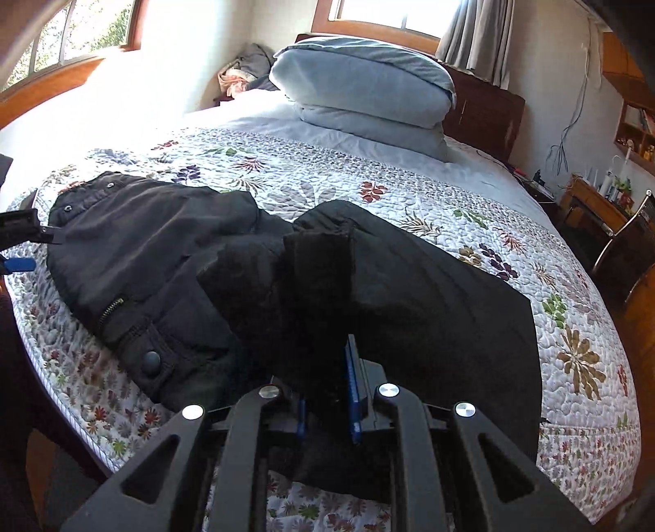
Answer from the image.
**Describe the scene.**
A dark garment is spread over a patterned quilt on a bed, with black gripper jaws reaching in from the bottom. Folded pale-blue bedding sits near the wooden headboard. Bright windows are behind the bed, and a wooden desk with a chair is on the right.

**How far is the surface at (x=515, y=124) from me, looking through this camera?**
47 inches

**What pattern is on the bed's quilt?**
Multicoloured leaves and flowers

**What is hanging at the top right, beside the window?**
It is a grey curtain.

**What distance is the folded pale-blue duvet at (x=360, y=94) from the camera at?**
29 inches

